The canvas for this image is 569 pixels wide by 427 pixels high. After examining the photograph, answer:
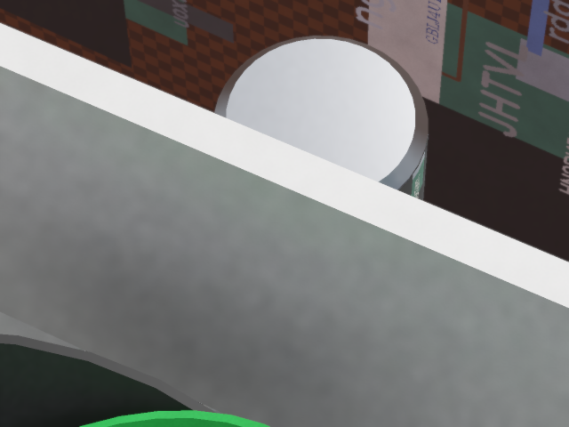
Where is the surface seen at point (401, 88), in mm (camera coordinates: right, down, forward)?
(36, -38, 722)

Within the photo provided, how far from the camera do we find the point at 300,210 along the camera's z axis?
2.148ft

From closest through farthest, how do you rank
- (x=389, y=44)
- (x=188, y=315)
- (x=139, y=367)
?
(x=188, y=315) < (x=139, y=367) < (x=389, y=44)

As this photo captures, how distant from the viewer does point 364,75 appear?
72.4cm

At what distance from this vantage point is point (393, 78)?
72.3 cm

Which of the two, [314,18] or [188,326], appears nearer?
[188,326]

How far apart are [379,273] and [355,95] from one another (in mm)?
78

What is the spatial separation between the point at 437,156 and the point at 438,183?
1.17 inches

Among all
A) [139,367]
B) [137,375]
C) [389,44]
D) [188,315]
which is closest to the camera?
[137,375]

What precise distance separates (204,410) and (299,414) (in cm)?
12.9

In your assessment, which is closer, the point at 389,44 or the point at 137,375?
the point at 137,375

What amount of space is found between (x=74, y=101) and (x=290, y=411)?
0.155 m

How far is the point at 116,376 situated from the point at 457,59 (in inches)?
26.22

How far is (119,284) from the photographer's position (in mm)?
752

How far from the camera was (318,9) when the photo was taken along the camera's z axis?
1.316 metres

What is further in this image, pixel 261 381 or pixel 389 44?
pixel 389 44

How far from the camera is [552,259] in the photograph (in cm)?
63.5

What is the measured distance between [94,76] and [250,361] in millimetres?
129

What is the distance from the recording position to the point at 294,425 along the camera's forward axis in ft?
2.552

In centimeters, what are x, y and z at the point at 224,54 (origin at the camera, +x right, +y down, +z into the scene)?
(-3.6, -9.5, 140.9)

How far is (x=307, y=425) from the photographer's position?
77.3cm

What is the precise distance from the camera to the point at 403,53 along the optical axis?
4.295 feet

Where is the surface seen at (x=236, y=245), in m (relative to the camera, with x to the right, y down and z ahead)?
(-0.014, 0.009, 0.691)
